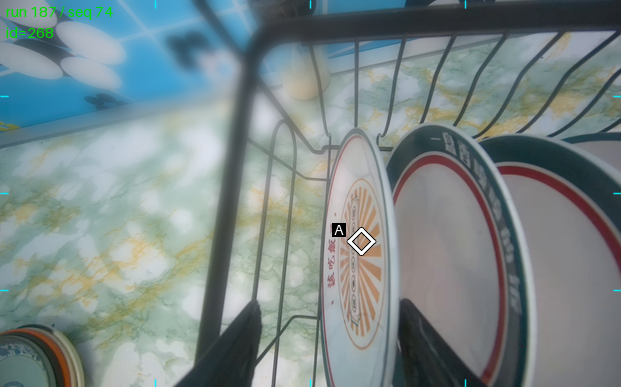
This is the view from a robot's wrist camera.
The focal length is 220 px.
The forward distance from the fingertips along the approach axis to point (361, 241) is 4.2 cm.
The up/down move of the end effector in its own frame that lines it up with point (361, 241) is 0.4 cm up.
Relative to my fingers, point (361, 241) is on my right.
